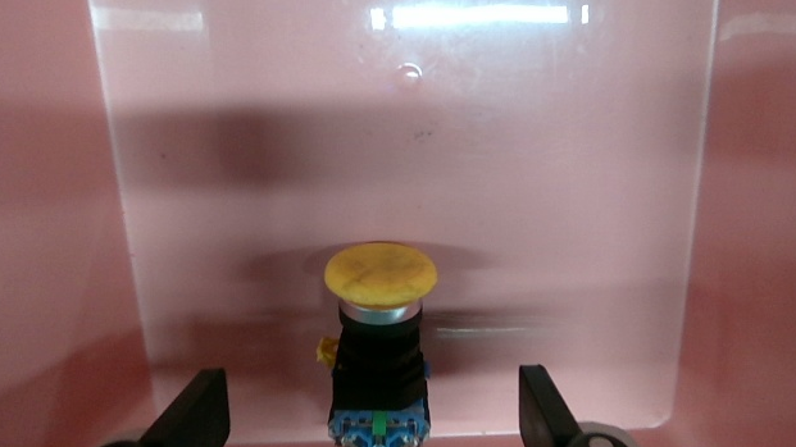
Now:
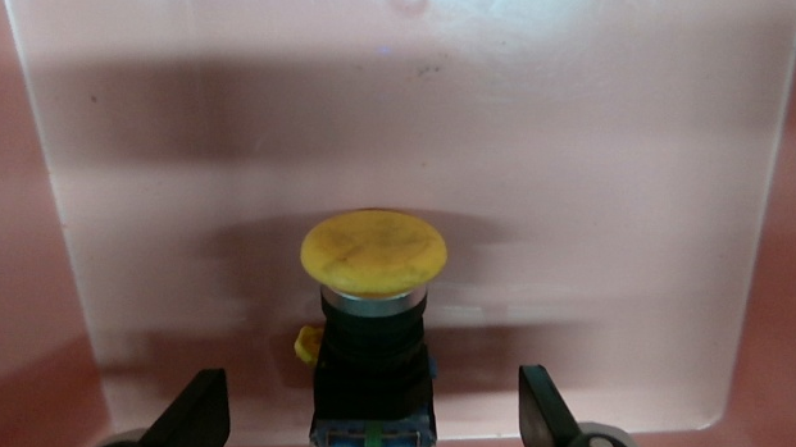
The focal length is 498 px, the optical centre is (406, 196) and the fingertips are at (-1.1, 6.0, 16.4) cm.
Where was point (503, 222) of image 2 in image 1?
[483, 252]
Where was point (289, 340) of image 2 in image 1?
[312, 345]
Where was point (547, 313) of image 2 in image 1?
[521, 323]
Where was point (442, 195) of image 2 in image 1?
[434, 230]
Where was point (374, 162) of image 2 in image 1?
[381, 204]
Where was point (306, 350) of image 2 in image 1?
[326, 355]
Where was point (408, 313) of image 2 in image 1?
[407, 322]
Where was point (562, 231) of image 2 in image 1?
[531, 258]
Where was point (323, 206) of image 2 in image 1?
[341, 238]
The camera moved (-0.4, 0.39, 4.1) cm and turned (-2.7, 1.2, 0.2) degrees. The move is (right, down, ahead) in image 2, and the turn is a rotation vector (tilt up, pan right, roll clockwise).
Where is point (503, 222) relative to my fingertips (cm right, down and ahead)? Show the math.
Same point in image 1: (483, 252)
Lens distortion: small
Corrected for the turn = (483, 252) rotated by (2.7, -1.2, -0.2) degrees = (472, 228)
Disparity in x = 472 − 503 = -31 px
Pixels from centre = 472 − 406 = 66 px
Depth = (focal length × move right − pixels from centre × move ahead) / disparity = (498 × (-0.4) − 66 × 4.1) / (-31) = (-199.2 − 270.6) / (-31) = -469.8 / (-31) = 15.2 cm
Right of the camera = (x − centre x) × depth / focal length = (503 − 406) × 15.2 / 498 = 3.0 cm
Down from the camera = (y − centre y) × depth / focal length = (222 − 196) × 15.2 / 498 = 0.8 cm
Offset = (right, down, depth) − fingertips = (3.0, 0.8, 15.2) − (-1.1, 6.0, 16.4) = (4.1, -5.2, -1.2) cm
Between the fingers? no
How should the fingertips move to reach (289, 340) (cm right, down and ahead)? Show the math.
Same point in image 1: (312, 345)
Lens distortion: small
Corrected for the turn = (312, 345) rotated by (2.7, -1.2, -0.2) degrees = (303, 321)
Disparity in y = 321 − 340 = -19 px
Pixels from centre = 321 − 196 = 125 px
Depth = (focal length × move down − pixels from centre × move ahead) / disparity = (498 × 0.39 − 125 × 4.1) / (-19) = (194.22 − 512.5) / (-19) = -318.28 / (-19) = 16.8 cm
Right of the camera = (x − centre x) × depth / focal length = (289 − 406) × 16.8 / 498 = -3.9 cm
Down from the camera = (y − centre y) × depth / focal length = (340 − 196) × 16.8 / 498 = 4.9 cm
Offset = (right, down, depth) − fingertips = (-3.9, 4.9, 16.8) − (-1.1, 6.0, 16.4) = (-2.8, -1.1, 0.4) cm
Between the fingers? maybe
